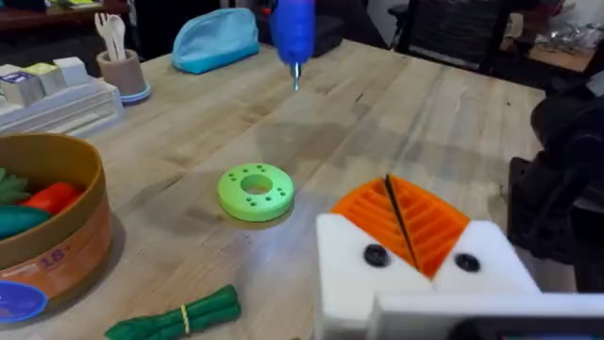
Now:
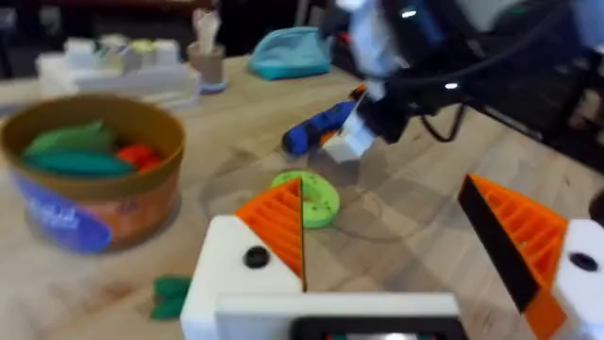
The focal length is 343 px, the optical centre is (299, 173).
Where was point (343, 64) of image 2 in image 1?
[270, 40]
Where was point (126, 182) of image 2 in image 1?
[39, 234]
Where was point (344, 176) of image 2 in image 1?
[294, 155]
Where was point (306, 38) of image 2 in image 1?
[226, 21]
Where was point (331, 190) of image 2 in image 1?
[282, 174]
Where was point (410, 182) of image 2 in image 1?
[361, 145]
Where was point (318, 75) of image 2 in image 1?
[249, 57]
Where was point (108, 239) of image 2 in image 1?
[44, 301]
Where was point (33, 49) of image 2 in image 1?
out of view
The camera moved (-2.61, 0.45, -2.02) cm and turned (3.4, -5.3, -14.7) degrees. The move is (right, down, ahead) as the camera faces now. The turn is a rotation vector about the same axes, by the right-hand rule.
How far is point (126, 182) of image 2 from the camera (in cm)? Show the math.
In image 1: (39, 234)
Lens distortion: small
With the camera's turn undone = (39, 234) rotated by (-3.4, 5.3, 14.7) degrees = (75, 190)
Shift in x = 75 - 126 = -51 px
Pixels from centre = 75 - 299 = -224 px
Depth = (focal length * move right - pixels from centre * move ahead) / shift = (343 * (-2.61) - (-224) * (-2.02)) / (-51) = (-895.23 - 452.48) / (-51) = -1347.71 / (-51) = 26.4 cm
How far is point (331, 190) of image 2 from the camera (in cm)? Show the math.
In image 1: (282, 174)
Lens distortion: small
With the camera's turn undone = (282, 174) rotated by (-3.4, 5.3, 14.7) degrees = (311, 194)
Shift in x = 311 - 331 = -20 px
Pixels from centre = 311 - 299 = 12 px
Depth = (focal length * move right - pixels from centre * move ahead) / shift = (343 * (-2.61) - 12 * (-2.02)) / (-20) = (-895.23 - (-24.24)) / (-20) = -870.99 / (-20) = 43.5 cm
